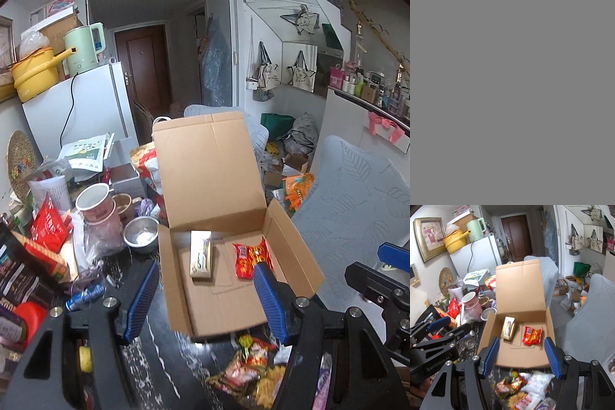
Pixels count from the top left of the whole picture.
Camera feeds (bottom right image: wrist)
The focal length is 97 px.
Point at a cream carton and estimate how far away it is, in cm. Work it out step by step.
Position in the image: (507, 328)
Opposite edges: (505, 339), (511, 317)
Span in pixels = √((511 − 505)² + (339 − 317)²) = 23 px
True span ≈ 10.5 cm
Depth = focal length × true span ÷ span in pixels = 97 × 10.5 ÷ 23 = 44.3 cm
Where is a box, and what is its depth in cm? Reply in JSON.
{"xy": [517, 354], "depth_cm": 38.8}
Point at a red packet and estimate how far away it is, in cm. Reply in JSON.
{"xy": [531, 335], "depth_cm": 42.1}
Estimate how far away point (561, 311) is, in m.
1.45
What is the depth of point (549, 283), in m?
0.52
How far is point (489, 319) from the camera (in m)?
0.40
